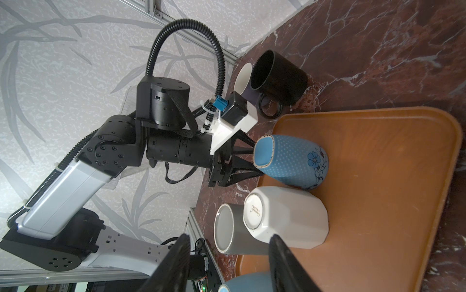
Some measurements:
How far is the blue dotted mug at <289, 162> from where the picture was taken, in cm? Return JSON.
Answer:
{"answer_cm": 24.5}
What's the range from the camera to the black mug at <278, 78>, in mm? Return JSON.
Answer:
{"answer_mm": 329}
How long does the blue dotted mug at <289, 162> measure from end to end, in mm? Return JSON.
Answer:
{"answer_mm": 122}
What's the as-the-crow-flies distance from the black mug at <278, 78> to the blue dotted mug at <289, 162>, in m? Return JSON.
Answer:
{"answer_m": 0.172}
